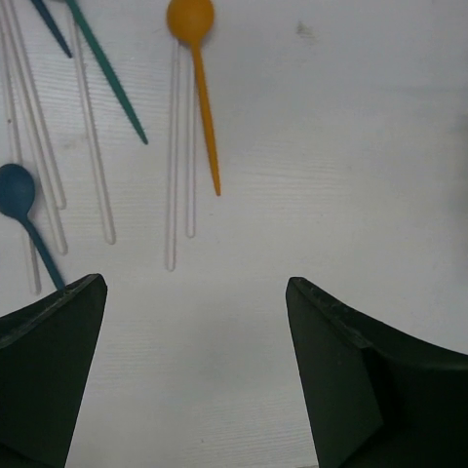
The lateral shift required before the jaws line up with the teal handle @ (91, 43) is 94 mm left.
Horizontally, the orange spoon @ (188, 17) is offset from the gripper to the left.
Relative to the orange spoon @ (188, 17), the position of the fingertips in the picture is lower.
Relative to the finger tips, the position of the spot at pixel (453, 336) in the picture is lower.
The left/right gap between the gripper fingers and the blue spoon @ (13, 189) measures 152 mm left.
